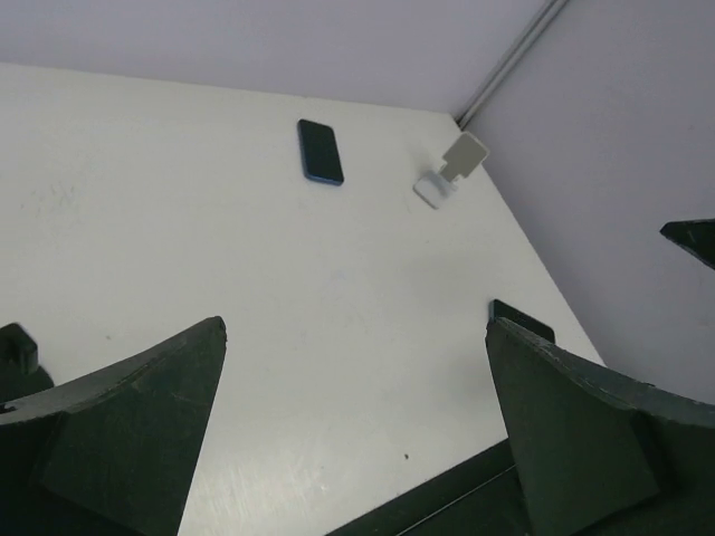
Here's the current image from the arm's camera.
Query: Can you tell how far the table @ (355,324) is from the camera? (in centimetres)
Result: 62.5 centimetres.
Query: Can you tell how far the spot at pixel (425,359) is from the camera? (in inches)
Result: 25.5 inches.
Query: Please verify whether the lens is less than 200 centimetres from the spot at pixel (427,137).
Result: Yes.
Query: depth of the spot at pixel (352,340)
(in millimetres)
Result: 609 millimetres.
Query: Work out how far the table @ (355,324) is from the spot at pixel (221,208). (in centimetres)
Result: 25.3 centimetres.
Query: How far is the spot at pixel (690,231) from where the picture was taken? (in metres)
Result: 0.411 metres.
